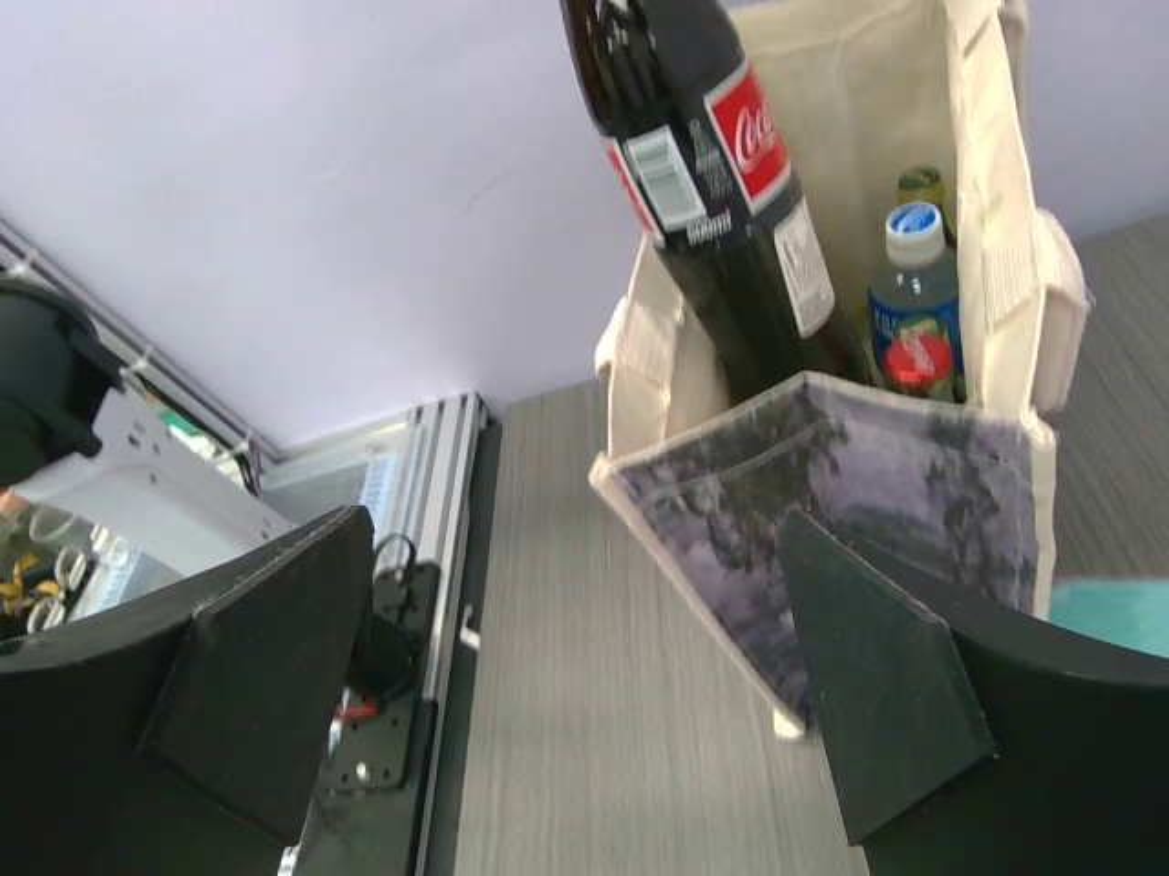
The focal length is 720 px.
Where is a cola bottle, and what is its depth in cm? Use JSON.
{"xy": [671, 92], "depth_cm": 21.6}
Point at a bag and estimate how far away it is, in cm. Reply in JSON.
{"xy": [883, 86], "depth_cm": 43.9}
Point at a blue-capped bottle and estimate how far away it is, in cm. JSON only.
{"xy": [916, 283], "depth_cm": 41.4}
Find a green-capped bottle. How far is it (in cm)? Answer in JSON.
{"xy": [923, 183], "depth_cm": 44.6}
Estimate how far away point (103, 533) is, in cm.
87.1
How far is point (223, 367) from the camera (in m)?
0.777
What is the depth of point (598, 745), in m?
0.508
